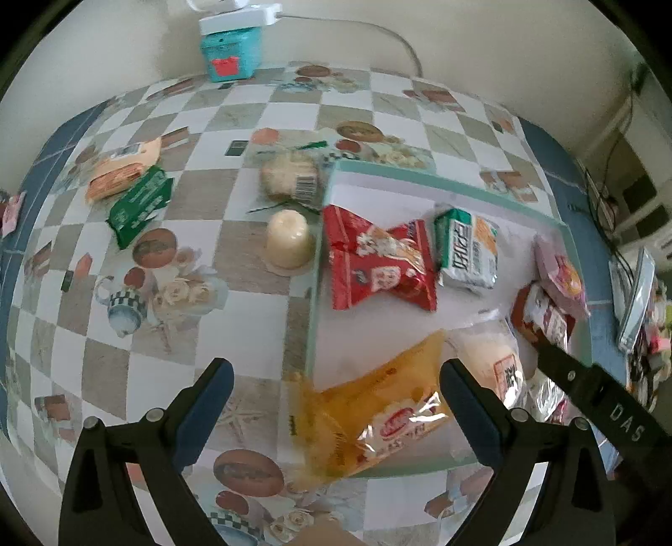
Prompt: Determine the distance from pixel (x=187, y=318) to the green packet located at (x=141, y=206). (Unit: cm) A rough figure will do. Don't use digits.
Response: eleven centimetres

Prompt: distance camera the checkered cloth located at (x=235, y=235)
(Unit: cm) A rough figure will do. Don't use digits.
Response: twenty centimetres

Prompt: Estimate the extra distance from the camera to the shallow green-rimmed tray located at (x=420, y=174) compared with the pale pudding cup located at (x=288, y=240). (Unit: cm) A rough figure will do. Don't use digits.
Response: four centimetres

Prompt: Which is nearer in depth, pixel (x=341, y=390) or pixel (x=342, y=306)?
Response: pixel (x=341, y=390)

